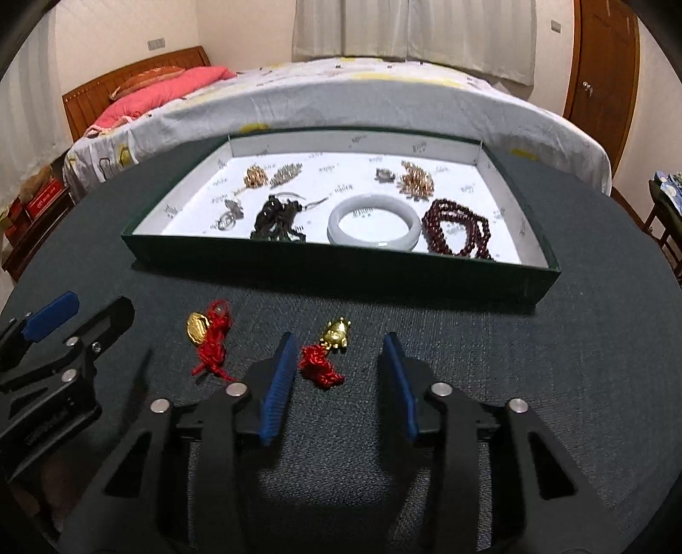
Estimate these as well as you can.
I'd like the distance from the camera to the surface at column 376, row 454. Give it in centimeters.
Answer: 9.7 cm
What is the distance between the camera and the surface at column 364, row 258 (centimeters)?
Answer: 13.5 cm
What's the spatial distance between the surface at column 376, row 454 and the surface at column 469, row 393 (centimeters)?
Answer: 5.5 cm
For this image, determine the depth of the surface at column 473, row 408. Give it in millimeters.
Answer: 63 mm
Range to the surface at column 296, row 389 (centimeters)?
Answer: 12.1 cm
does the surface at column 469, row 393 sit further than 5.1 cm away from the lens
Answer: yes
